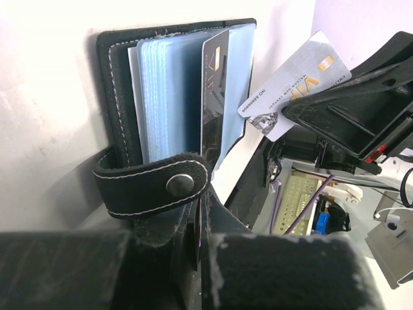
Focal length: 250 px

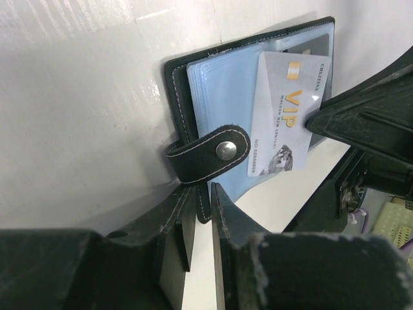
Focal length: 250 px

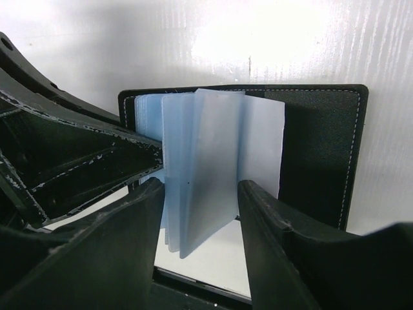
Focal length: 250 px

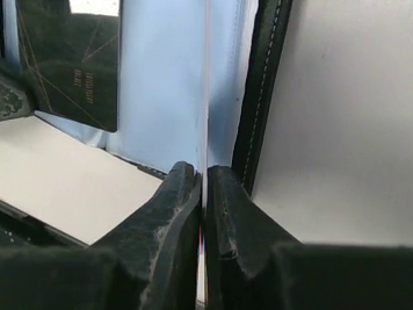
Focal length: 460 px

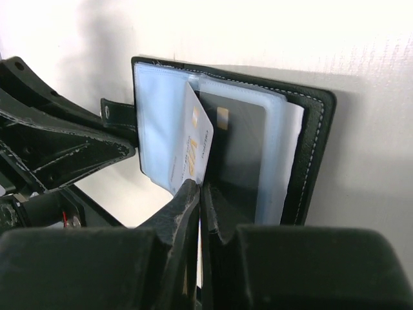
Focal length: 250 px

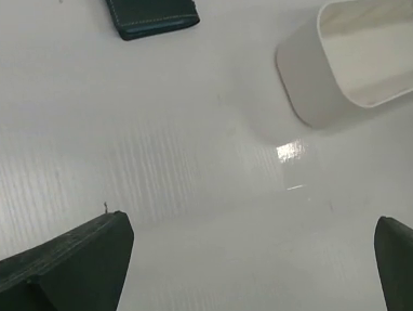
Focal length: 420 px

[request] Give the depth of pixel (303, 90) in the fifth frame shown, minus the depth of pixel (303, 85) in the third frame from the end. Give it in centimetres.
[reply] -5.6 cm
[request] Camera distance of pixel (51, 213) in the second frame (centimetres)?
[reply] 10.2 cm
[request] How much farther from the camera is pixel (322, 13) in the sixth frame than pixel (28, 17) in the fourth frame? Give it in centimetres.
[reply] 16.8 cm
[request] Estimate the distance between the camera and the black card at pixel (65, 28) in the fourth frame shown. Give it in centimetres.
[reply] 19.9 cm
